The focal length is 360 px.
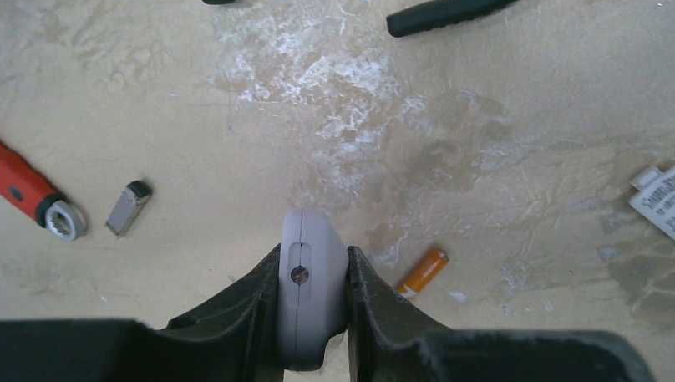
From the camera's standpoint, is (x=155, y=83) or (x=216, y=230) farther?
(x=216, y=230)

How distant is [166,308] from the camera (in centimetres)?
28.8

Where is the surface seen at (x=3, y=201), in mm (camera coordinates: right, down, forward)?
(-288, 9, 308)

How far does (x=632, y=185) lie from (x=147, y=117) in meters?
0.267

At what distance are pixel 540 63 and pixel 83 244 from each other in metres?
0.343

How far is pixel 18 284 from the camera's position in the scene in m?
0.346

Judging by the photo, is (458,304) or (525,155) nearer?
(525,155)

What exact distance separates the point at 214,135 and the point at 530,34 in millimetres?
174

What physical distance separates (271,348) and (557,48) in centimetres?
15.9

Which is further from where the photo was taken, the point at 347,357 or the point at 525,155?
the point at 347,357

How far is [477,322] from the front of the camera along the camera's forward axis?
0.204 m

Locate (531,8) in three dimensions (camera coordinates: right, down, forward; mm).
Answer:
(81, -76, 147)

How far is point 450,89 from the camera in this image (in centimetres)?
16.8

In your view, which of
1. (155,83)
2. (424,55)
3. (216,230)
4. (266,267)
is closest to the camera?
(266,267)

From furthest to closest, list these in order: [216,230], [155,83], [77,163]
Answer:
[77,163], [216,230], [155,83]

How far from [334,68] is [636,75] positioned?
12.9 cm

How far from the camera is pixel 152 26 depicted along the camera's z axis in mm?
206

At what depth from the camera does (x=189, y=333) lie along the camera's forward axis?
0.207 feet

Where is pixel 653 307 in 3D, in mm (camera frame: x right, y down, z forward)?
(154, 57, 172)

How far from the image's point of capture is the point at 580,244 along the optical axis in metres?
0.172

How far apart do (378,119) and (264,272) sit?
105 mm

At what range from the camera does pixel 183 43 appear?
203 millimetres

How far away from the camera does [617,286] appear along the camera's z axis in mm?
173
